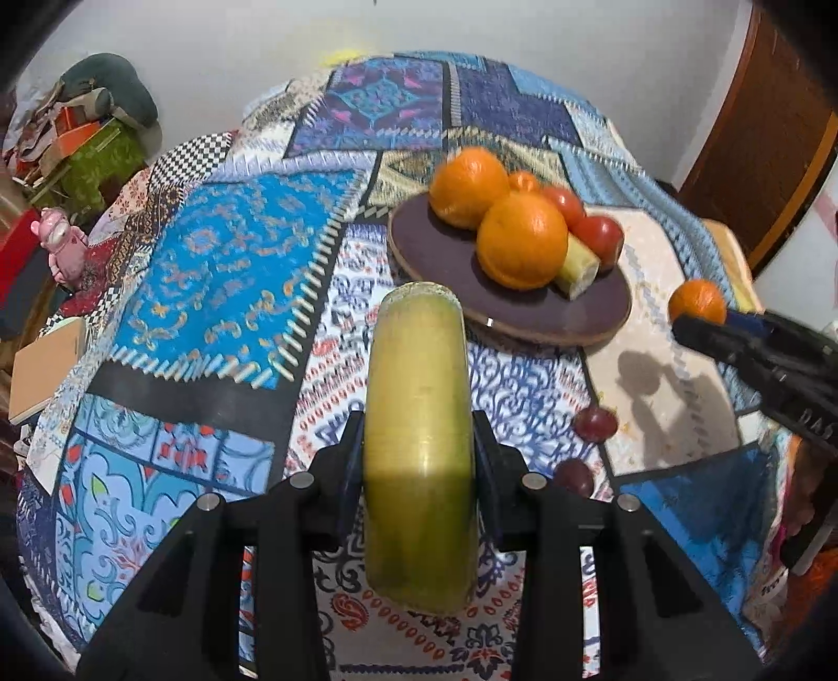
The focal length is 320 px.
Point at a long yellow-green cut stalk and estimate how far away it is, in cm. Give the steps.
Pixel: (419, 419)
Opposite edges: (362, 451), (473, 447)
Apparent size = sqrt((473 - 362)**2 + (451 - 447)**2) = 111 px
Physical size ~ 3.5 cm
Distance = focal length * physical size / apparent size = 320 * 3.5 / 111 = 10.1 cm
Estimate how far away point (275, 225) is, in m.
0.24
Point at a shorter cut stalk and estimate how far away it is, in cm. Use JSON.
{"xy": [576, 265], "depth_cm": 19.6}
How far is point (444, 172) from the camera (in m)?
0.21
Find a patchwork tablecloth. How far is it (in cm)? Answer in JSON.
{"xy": [220, 273], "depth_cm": 20.2}
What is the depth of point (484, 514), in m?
0.08
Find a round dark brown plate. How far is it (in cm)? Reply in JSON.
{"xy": [445, 257], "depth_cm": 22.0}
